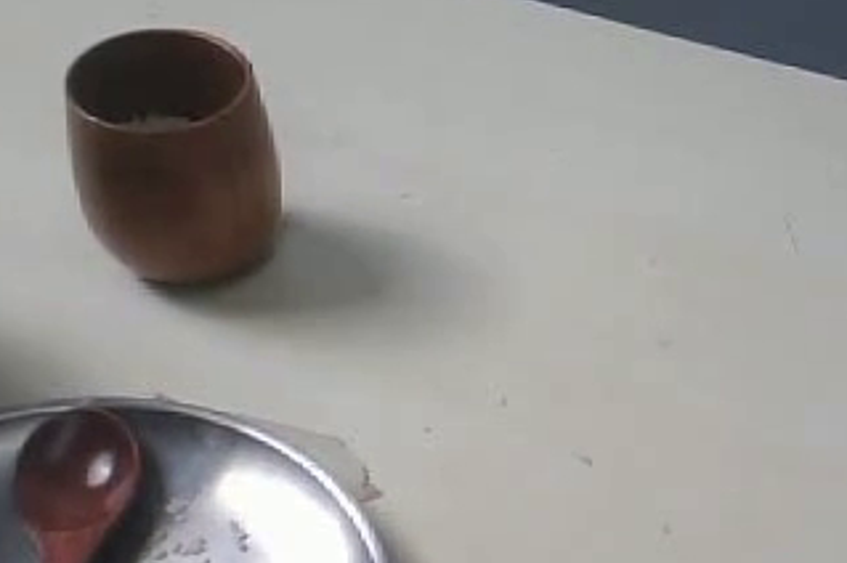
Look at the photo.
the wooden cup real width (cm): 7.0
